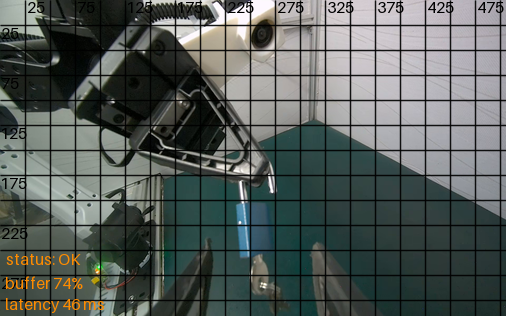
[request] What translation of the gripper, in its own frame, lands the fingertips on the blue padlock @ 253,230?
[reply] I can touch the blue padlock @ 253,230 with my fingertips by moving 0.3 centimeters left, 1.5 centimeters up and 0.2 centimeters forward.
